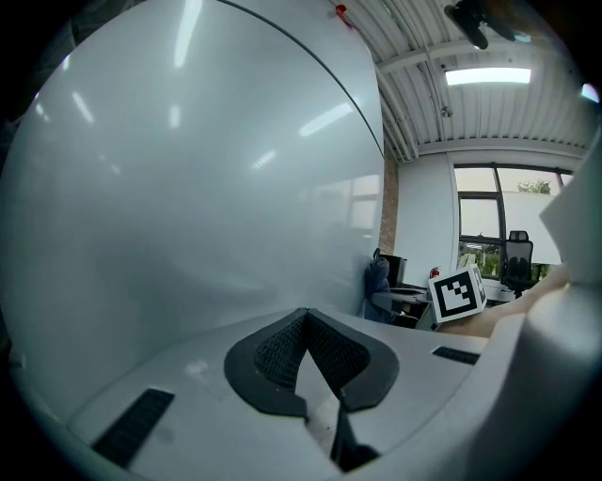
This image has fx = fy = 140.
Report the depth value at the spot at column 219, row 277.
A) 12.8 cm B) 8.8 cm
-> B
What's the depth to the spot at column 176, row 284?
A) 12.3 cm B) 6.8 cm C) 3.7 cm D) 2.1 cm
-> B
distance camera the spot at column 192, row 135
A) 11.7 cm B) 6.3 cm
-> B
